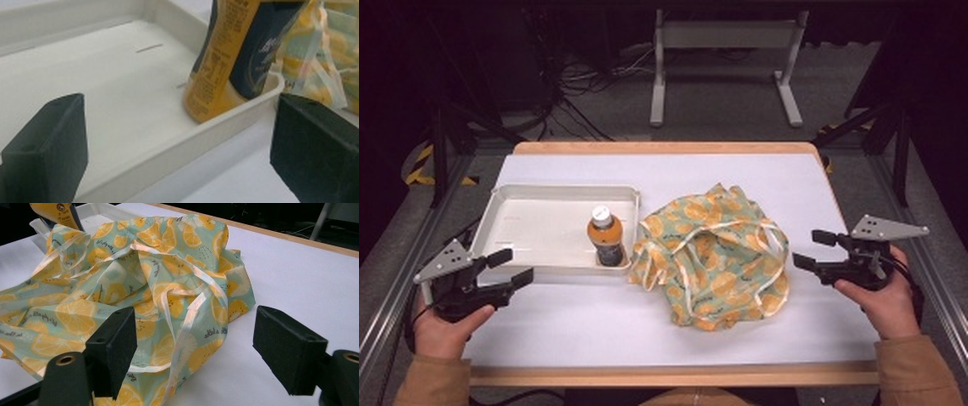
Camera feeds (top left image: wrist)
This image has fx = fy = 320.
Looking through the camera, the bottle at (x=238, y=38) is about 20.7 cm away.
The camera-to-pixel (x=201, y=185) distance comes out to 21.9 cm.
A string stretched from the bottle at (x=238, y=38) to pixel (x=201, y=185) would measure 10.2 cm.
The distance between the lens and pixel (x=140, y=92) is 27.9 cm.
